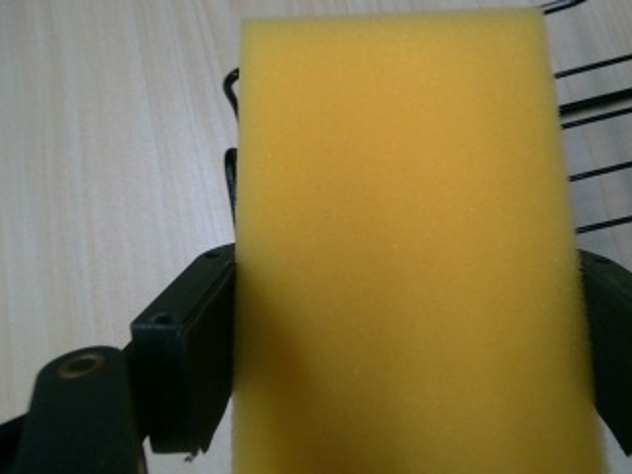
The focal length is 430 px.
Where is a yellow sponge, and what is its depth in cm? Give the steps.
Location: (403, 237)
Endpoints: (237, 240), (573, 240)
Span in pixels = 573 - 237 = 336 px
Real span ≈ 6.4 cm
Depth = focal length * real span / span in pixels = 430 * 6.4 / 336 = 8.2 cm
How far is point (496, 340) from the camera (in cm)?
7.9
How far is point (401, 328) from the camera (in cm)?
7.9
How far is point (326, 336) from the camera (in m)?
0.079
